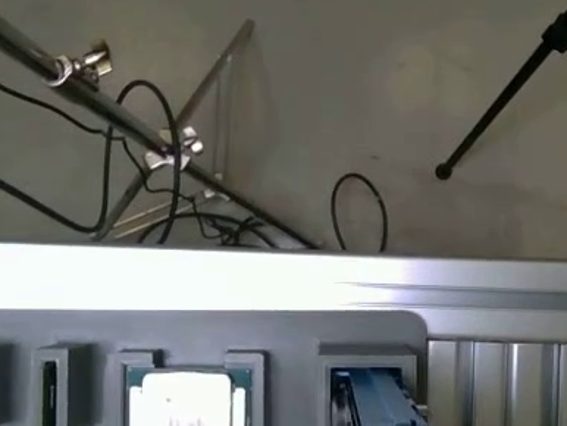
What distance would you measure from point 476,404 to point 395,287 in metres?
0.066

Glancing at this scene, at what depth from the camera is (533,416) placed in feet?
0.813

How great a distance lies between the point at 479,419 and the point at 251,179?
903 mm

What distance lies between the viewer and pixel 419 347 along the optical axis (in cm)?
24.8

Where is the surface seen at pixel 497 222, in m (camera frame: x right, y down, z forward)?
(0.410, 0.017, 1.076)

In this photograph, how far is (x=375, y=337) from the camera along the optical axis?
0.250m

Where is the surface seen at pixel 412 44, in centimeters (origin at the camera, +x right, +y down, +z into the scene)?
(25.3, -32.8, 114.2)

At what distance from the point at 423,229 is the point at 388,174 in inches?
4.99

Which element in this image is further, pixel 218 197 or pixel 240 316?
pixel 218 197

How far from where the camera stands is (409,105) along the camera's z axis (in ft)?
3.691

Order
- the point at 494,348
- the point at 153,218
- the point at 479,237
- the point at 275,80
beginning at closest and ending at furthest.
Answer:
the point at 494,348
the point at 153,218
the point at 479,237
the point at 275,80

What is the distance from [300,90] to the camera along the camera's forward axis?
1.146 metres

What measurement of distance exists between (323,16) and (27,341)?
1.020m

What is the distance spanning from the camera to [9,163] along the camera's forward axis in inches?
46.25

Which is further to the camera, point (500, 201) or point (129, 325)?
point (500, 201)

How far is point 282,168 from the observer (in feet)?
3.695

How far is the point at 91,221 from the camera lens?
1.140 meters

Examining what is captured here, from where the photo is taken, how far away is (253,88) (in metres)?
1.154

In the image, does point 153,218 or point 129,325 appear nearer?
point 129,325

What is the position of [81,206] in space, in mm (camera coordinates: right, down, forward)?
(-382, -10, 1150)

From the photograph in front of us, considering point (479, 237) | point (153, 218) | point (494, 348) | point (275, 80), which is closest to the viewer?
point (494, 348)

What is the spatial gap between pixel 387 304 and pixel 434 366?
0.118ft

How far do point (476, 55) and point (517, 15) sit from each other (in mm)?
117
